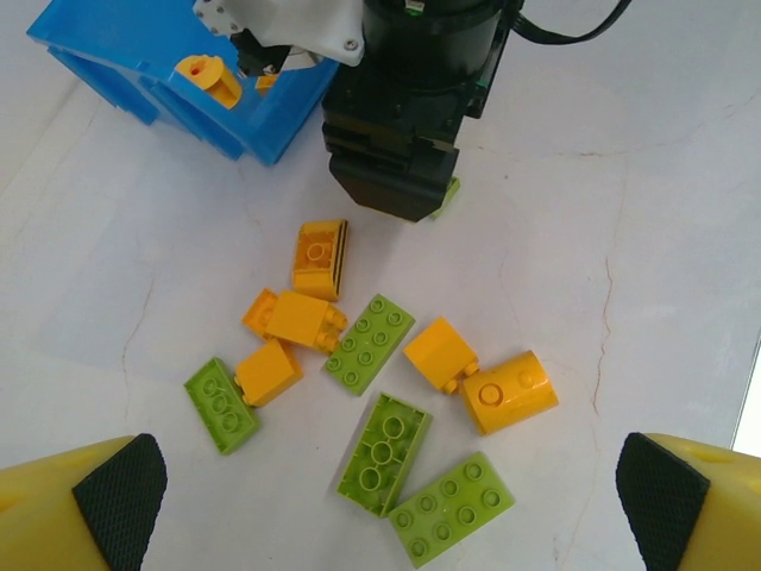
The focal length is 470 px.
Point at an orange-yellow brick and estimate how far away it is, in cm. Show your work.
Location: (514, 391)
Edge pixels: (469, 409), (545, 377)
Apparent size = √((545 - 469)² + (409 - 377)²) = 82 px
True size ≈ 4.5 cm
Distance from the camera = focal length × true size / apparent size = 470 × 4.5 / 82 = 25.8 cm
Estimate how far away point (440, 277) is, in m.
0.32
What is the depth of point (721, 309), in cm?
26.2
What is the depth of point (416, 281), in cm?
32.6
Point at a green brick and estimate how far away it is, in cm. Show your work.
Location: (469, 496)
Edge pixels: (401, 541), (497, 477)
Apparent size = √((497 - 401)² + (541 - 477)²) = 115 px
True size ≈ 6.3 cm
Distance from the camera = focal length × true size / apparent size = 470 × 6.3 / 115 = 25.7 cm
